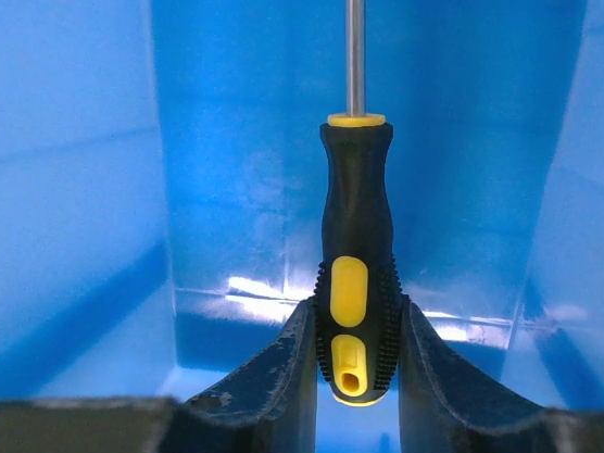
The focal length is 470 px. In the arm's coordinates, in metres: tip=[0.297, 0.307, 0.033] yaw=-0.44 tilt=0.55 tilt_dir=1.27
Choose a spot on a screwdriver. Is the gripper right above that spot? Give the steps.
Screwdriver: pixel (356, 292)
Where the gripper would land: (360, 311)
Error right in the image: about 0.001 m
Error up in the image: about 0.015 m
Image right, in the arm's axes = (cos(yaw), sin(yaw)) = (cos(-0.44), sin(-0.44)) = (0.905, -0.426)
Image up, in the arm's axes = (-sin(yaw), cos(yaw)) = (0.426, 0.905)
Move = error right * image right + error up * image up = 0.001 * (0.905, -0.426) + 0.015 * (0.426, 0.905) = (0.007, 0.013) m
Goal = tip + move = (0.297, 0.307) + (0.007, 0.013) = (0.304, 0.320) m
Distance to move = sqrt(0.007^2 + 0.013^2) = 0.015 m
Lined up (within 0.02 m)? 0.015 < 0.02, so yes
